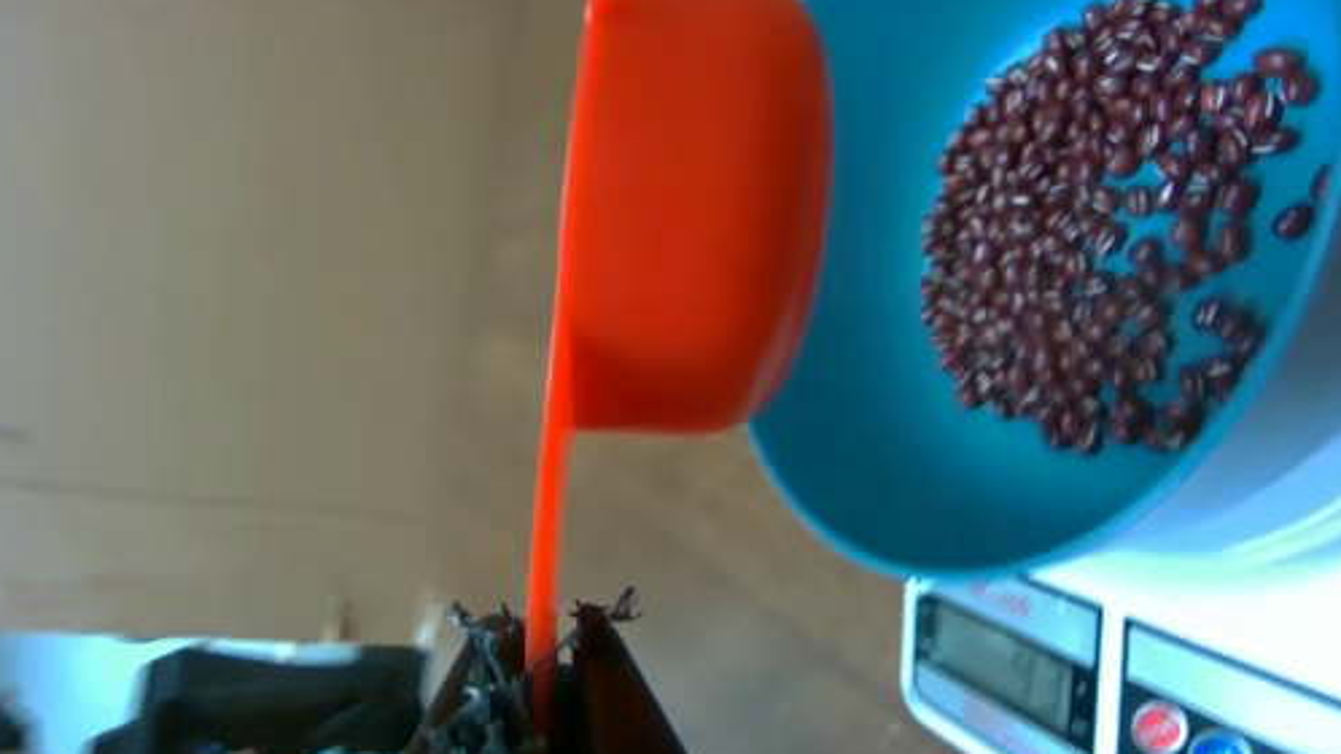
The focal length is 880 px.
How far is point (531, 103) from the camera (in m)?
0.831
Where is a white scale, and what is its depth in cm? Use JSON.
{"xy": [1183, 682], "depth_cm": 20.2}
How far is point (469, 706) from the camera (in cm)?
7.0
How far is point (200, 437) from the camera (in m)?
0.902
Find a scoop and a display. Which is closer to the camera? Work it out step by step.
Scoop: at (698, 160), depth ≈ 9.2 cm
Display: at (1016, 671), depth ≈ 24.6 cm
Depths: 9.2 < 24.6
Closer: scoop
